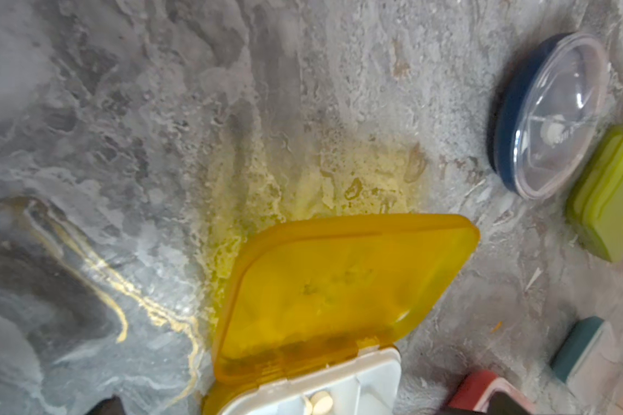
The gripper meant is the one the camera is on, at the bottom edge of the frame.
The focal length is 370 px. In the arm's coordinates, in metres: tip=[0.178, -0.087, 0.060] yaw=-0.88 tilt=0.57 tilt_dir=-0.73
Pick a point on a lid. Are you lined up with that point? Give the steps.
Lid: at (336, 284)
Where the gripper would land: (236, 313)
Error right in the image ~ 0.039 m
Error up in the image ~ 0.000 m
Image right, in the arm's axes = (cos(yaw), sin(yaw)) = (cos(-0.88), sin(-0.88)) = (0.637, -0.771)
Image up, in the arm's axes = (-sin(yaw), cos(yaw)) = (0.771, 0.637)
Move = error right * image right + error up * image up = 0.039 * (0.637, -0.771) + 0.000 * (0.771, 0.637) = (0.025, -0.030) m
New position = tip + move = (0.178, -0.087) + (0.025, -0.030) = (0.203, -0.117) m
Length of the move = sqrt(0.025**2 + (-0.030)**2) = 0.039 m
Lined up (within 0.02 m)? 0.039 >= 0.02, so no
